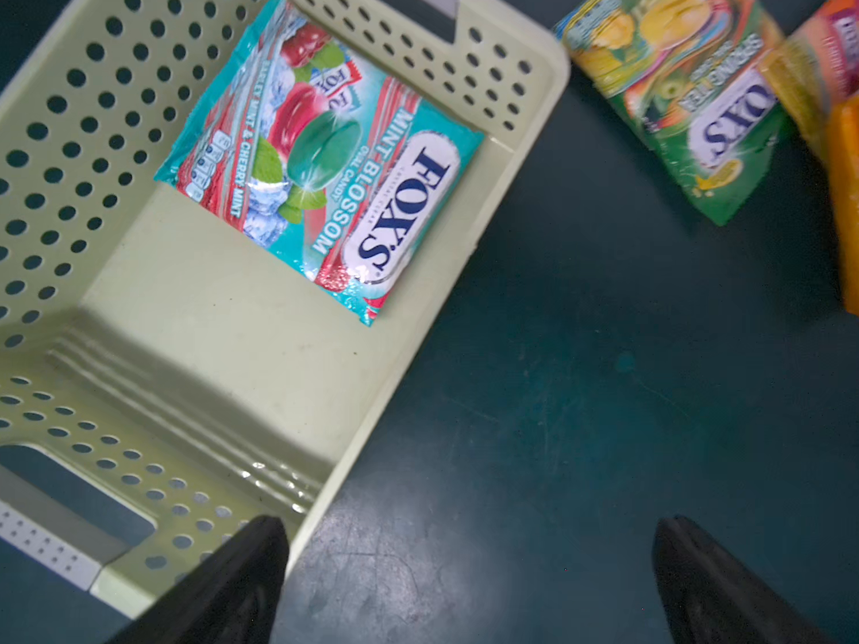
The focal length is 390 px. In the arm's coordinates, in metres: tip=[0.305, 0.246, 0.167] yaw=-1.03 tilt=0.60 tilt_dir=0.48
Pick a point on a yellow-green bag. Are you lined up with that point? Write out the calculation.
Yellow-green bag: at (688, 103)
Going straight down, the gripper lands at: (453, 439)
Offset right in the image ≈ 0.152 m
Offset up in the image ≈ 0.206 m
Image right, in the arm's axes = (cos(yaw), sin(yaw)) = (cos(-1.03), sin(-1.03)) = (0.515, -0.857)
Image up, in the arm's axes = (-sin(yaw), cos(yaw)) = (0.857, 0.515)
Move = offset right * image right + offset up * image up = 0.152 * (0.515, -0.857) + 0.206 * (0.857, 0.515) = (0.255, -0.024) m
New position = tip + move = (0.305, 0.246) + (0.255, -0.024) = (0.560, 0.222) m
Length of the move = sqrt(0.255^2 + (-0.024)^2) = 0.256 m
Lined up (within 0.02 m)? 0.256 >= 0.02, so no
